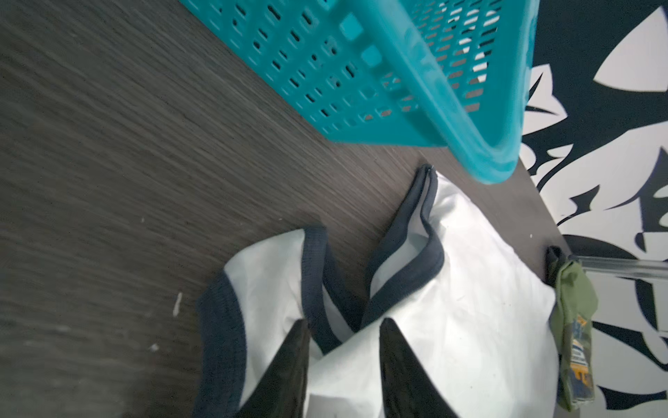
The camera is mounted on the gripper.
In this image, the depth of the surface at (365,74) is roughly 99 millimeters.
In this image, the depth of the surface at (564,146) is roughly 427 millimeters.
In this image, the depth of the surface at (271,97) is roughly 149 millimeters.
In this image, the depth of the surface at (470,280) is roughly 261 millimeters.
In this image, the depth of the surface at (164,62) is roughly 116 millimeters.
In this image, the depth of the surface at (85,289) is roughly 94 millimeters.
